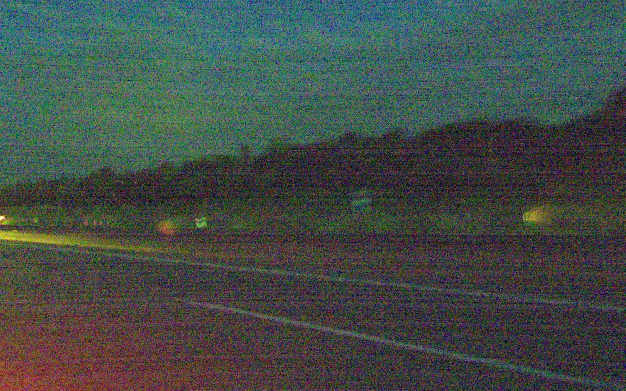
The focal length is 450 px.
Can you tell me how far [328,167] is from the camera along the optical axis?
45445 mm

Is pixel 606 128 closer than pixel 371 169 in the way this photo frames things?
Yes

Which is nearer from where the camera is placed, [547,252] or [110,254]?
[547,252]

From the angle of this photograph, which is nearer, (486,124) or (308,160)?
(486,124)

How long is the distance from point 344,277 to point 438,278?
79.7 inches

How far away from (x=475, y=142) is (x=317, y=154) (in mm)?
18505

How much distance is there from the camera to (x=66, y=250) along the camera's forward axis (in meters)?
20.0

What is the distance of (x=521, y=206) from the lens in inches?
1184

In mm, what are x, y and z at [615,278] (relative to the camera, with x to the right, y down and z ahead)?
(5388, 1435, 8125)

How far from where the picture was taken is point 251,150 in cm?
7276

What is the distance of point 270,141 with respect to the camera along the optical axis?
51467 millimetres

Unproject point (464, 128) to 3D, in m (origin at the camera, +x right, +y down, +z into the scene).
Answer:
(12.45, -5.34, 37.56)

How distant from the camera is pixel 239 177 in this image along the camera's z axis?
52811 millimetres

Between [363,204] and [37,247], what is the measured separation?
21460 mm

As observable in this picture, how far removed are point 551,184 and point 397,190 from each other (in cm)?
1191

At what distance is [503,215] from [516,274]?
874 inches

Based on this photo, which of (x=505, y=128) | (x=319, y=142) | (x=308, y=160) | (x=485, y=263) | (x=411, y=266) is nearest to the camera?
(x=485, y=263)

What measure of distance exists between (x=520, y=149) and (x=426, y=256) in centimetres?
2686

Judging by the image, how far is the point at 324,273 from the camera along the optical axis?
10.8 meters

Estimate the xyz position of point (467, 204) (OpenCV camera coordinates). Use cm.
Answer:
(1098, 61, 3234)

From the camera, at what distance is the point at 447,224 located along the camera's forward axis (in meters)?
30.0

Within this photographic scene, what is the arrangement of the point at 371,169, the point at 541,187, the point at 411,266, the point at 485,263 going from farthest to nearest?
the point at 371,169 > the point at 541,187 > the point at 411,266 > the point at 485,263

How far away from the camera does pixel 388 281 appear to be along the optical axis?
9503 mm
